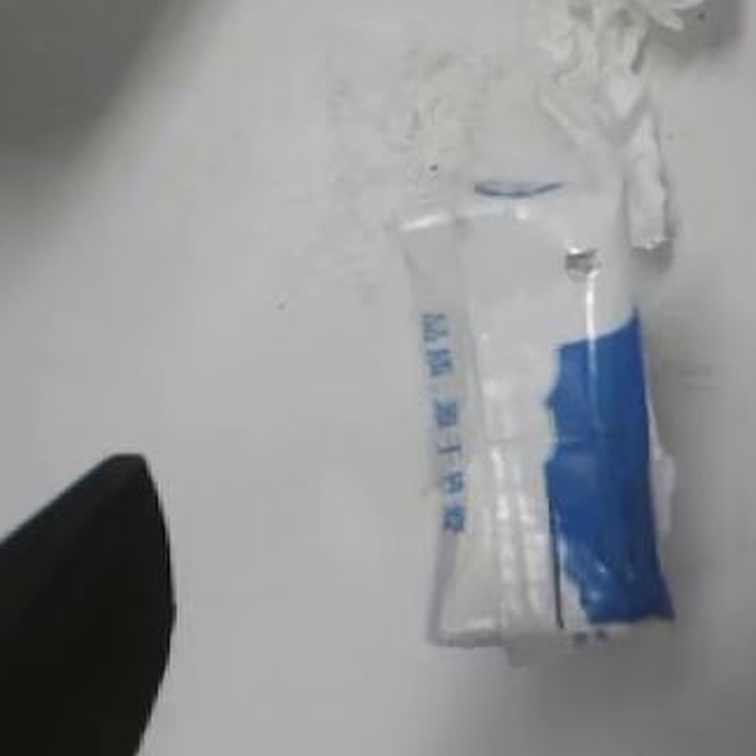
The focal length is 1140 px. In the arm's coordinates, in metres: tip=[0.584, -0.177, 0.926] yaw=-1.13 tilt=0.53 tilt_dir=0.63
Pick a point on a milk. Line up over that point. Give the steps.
Milk: at (536, 466)
Spot straight below the gripper: (530, 514)
Offset right in the picture ~ 0.001 m
Offset up in the picture ~ 0.006 m
Picture right, in the arm's axes = (cos(yaw), sin(yaw)) = (cos(-1.13), sin(-1.13)) = (0.427, -0.904)
Picture up, in the arm's axes = (-sin(yaw), cos(yaw)) = (0.904, 0.427)
Move = offset right * picture right + offset up * picture up = 0.001 * (0.427, -0.904) + 0.006 * (0.904, 0.427) = (0.006, 0.002) m
New position = tip + move = (0.584, -0.177) + (0.006, 0.002) = (0.590, -0.175) m
Length of the move = sqrt(0.006**2 + 0.002**2) = 0.006 m
Lined up before the move (within 0.02 m)? 0.006 < 0.02, so yes
